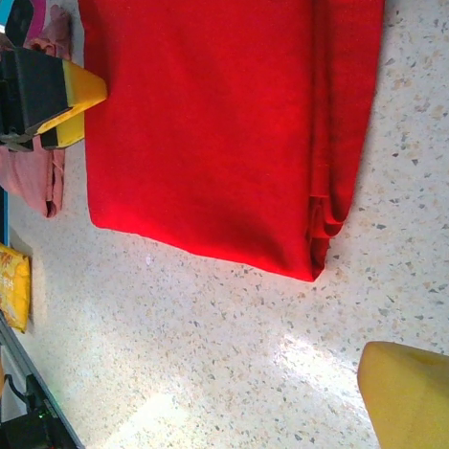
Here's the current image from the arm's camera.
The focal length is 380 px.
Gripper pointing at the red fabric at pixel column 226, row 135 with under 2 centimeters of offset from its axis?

Nope

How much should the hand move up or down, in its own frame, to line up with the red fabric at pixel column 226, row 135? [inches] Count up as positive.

0.9

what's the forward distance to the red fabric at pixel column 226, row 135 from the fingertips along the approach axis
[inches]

5.7

